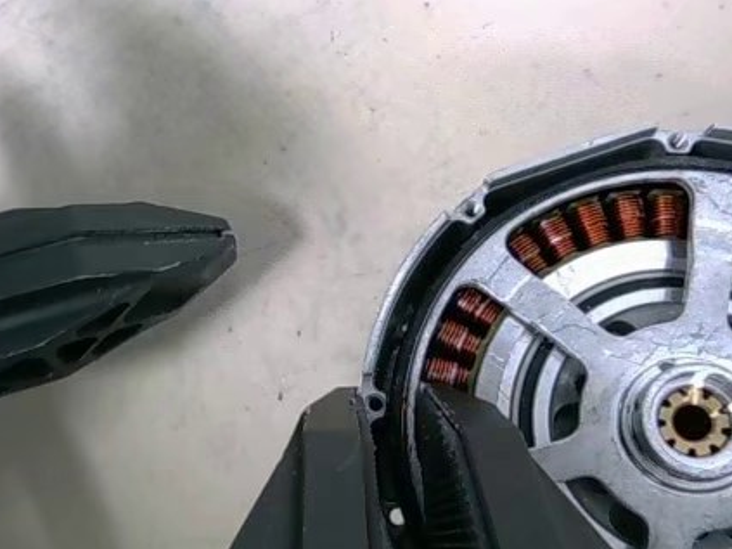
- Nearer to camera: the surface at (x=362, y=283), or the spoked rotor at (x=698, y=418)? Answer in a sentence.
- Of the surface at (x=362, y=283) and the spoked rotor at (x=698, y=418), the shallower in depth is the spoked rotor at (x=698, y=418).
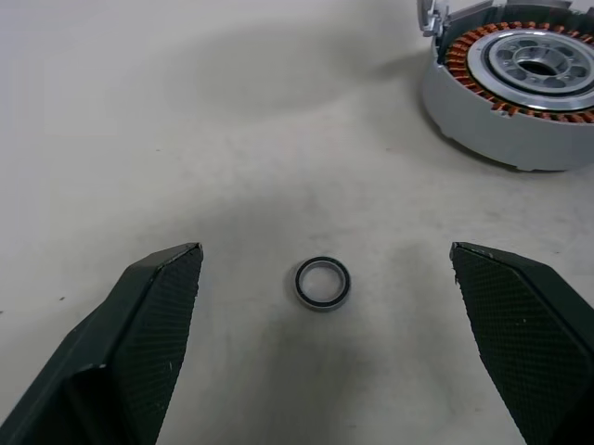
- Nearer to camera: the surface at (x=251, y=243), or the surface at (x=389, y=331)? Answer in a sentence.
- Of the surface at (x=251, y=243) and the surface at (x=389, y=331), the shallower in depth is the surface at (x=389, y=331).
